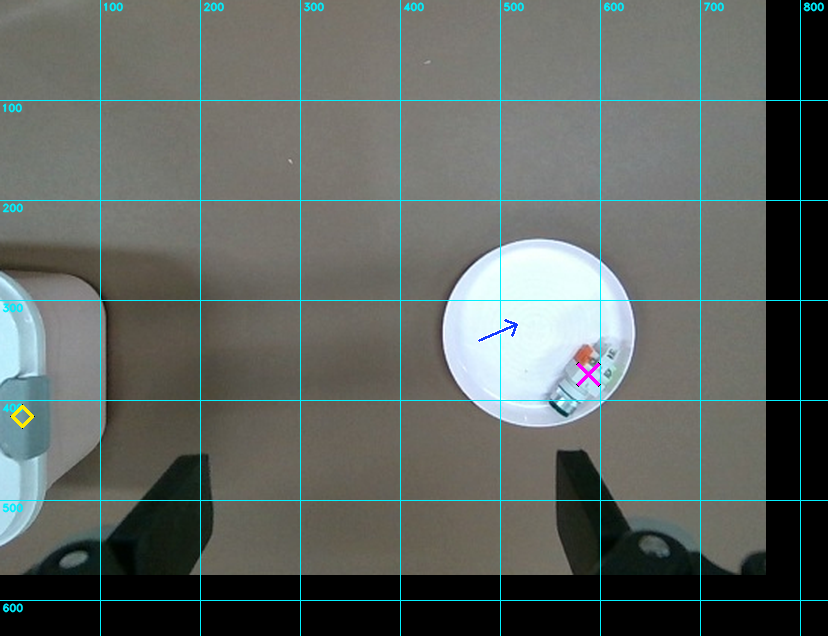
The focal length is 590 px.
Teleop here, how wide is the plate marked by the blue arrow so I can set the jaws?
18.7 centimeters
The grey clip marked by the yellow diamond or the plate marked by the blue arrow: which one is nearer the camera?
the grey clip
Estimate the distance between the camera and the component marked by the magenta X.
55.1 centimeters
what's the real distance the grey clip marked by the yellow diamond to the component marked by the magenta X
48.3 centimeters
